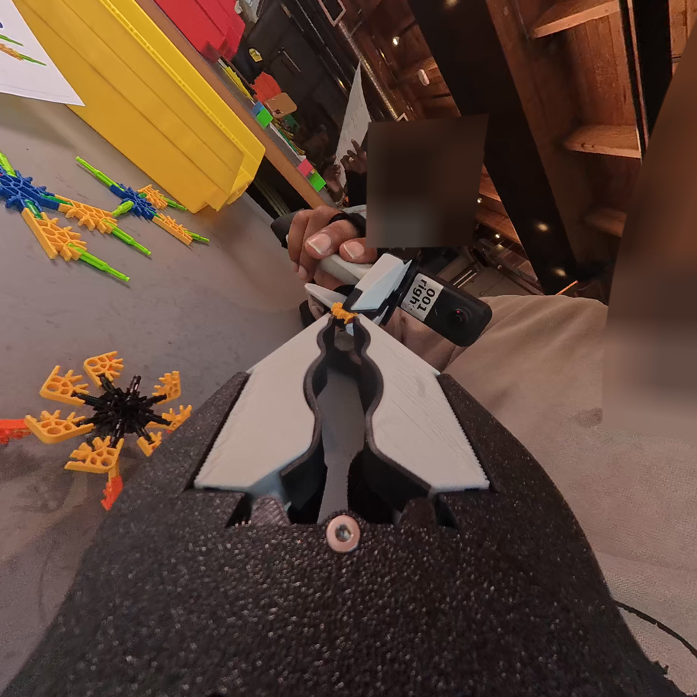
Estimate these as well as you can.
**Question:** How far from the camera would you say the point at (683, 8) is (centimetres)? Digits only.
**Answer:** 211.6

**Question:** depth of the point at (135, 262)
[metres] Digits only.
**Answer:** 0.239

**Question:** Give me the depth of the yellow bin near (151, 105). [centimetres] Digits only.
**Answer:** 30.2

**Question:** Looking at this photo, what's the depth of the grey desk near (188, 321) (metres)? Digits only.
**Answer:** 0.245

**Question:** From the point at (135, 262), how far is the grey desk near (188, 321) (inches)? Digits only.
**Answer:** 2.5

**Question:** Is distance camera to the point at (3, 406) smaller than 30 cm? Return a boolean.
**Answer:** True

